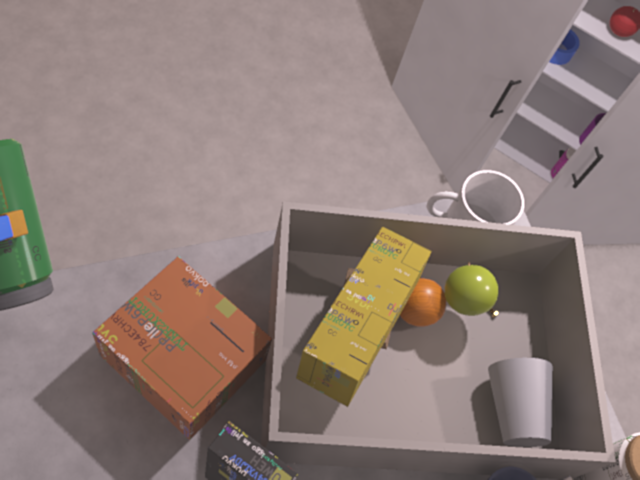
nearer the camera, the surface at 145,240 or the box near 362,317: the box near 362,317
depth at the surface at 52,260: 196 cm
range to the mug near 483,200: 112 cm
depth reading for the cup near 523,400: 92 cm
lens-to-surface at 445,356 distance: 101 cm
3D dist the surface at 52,260 to the surface at 521,459: 146 cm
the box near 362,317 → the cup near 523,400 length: 24 cm
